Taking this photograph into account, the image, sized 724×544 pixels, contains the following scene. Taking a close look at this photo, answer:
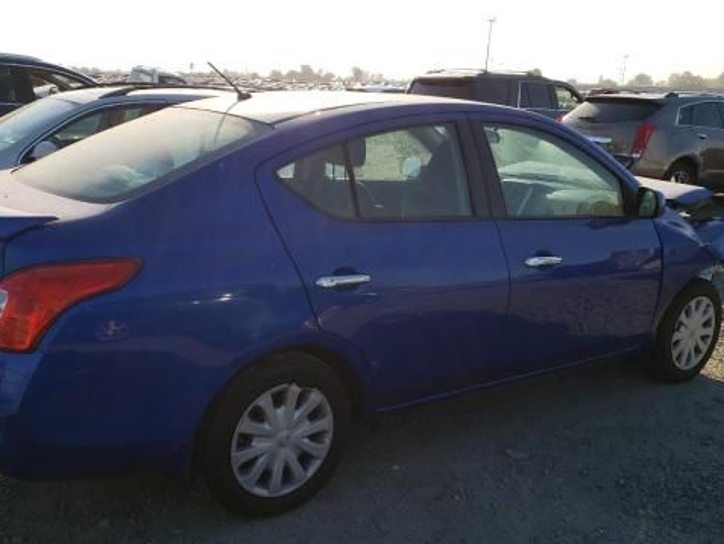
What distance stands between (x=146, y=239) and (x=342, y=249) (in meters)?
0.75

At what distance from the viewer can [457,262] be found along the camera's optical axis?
10.9 feet

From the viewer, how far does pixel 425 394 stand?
3449 mm

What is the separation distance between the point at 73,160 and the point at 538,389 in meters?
2.80

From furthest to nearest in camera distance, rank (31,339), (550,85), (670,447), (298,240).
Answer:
(550,85) > (670,447) > (298,240) > (31,339)

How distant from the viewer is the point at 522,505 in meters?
3.28

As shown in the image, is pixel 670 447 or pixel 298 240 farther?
pixel 670 447

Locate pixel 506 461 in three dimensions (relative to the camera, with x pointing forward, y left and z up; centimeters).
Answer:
(366, -68, -89)

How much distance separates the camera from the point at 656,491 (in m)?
3.45

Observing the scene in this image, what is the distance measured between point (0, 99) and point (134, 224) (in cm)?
684

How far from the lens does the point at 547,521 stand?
10.4ft

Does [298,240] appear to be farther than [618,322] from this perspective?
No

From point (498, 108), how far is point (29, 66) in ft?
22.0

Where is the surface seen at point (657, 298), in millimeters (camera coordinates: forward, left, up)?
(4294, -1615, -146)

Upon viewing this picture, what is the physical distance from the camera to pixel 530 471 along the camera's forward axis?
358cm

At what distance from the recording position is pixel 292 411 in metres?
3.00

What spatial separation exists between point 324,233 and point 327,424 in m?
0.77

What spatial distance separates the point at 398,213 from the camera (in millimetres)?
3267

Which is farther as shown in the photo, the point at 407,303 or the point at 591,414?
the point at 591,414

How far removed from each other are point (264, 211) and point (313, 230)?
0.20 metres

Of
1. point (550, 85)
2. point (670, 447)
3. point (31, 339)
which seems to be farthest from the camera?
point (550, 85)

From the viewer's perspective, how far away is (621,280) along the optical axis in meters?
4.02

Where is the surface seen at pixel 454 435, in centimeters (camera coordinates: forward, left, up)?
(390, -46, -82)
